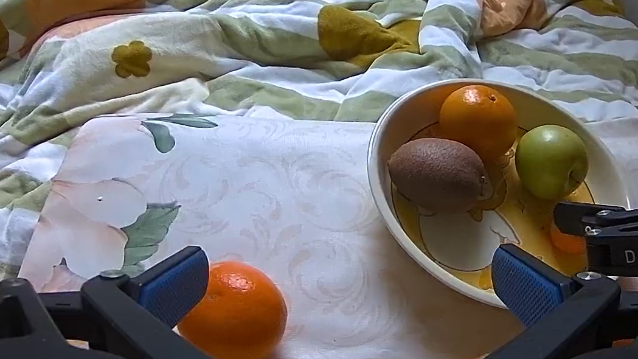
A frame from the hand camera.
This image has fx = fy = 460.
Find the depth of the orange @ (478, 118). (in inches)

12.0 inches

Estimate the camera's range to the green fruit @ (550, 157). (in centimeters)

28.5 centimeters

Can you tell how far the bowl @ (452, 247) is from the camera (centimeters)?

27.9 centimeters

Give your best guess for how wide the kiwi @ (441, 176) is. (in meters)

0.061 meters

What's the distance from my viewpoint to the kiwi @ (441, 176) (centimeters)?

27.2 centimeters

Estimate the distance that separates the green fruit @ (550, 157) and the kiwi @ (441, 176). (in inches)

3.2 inches

